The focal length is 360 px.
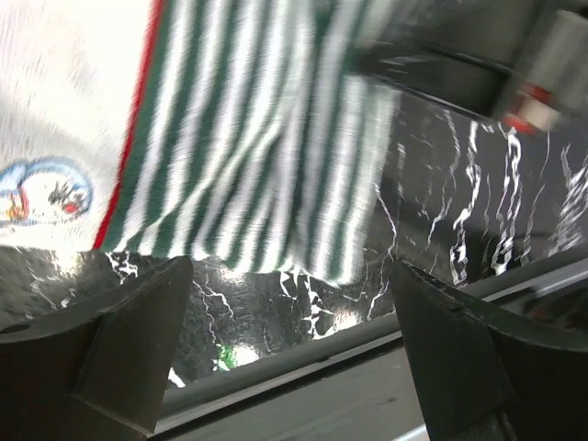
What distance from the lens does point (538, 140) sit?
0.340 metres

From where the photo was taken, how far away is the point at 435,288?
0.108 m

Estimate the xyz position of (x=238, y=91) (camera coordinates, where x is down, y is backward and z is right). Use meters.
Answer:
(-0.072, -0.195, -0.031)

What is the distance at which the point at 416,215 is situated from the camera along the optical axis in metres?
0.305

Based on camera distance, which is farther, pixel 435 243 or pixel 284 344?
pixel 435 243

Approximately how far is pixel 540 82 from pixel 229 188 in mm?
161

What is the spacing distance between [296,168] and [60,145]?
0.406 feet

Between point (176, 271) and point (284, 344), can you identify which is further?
point (284, 344)

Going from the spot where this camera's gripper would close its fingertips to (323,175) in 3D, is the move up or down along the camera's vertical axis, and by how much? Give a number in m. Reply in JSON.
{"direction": "up", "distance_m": 0.049}

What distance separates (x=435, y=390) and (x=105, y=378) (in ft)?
0.286

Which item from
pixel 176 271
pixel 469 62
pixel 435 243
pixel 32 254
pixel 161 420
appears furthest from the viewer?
pixel 435 243

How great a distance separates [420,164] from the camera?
0.290 metres

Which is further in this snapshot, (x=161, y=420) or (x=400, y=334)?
(x=400, y=334)

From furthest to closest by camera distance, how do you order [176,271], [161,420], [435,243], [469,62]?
[435,243] → [161,420] → [469,62] → [176,271]

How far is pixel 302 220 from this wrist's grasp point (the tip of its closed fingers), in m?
0.078

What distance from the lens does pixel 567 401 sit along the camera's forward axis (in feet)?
0.185

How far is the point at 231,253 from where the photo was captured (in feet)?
0.679

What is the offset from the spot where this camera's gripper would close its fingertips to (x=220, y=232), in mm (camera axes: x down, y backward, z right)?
(-14, -56, -41)

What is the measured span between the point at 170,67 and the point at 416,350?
17.1 cm

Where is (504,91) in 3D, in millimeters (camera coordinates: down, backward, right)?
(-59, -157, 93)

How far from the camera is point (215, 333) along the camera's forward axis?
0.260 metres

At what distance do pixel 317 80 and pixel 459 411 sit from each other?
0.178m

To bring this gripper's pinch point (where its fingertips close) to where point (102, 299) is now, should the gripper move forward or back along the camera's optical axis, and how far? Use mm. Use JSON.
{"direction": "back", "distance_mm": 54}

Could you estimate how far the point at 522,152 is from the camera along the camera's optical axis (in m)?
0.335

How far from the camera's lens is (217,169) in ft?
0.664

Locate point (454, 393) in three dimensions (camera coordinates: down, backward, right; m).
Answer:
(0.044, -0.091, 0.041)

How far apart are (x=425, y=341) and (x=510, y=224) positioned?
308 millimetres
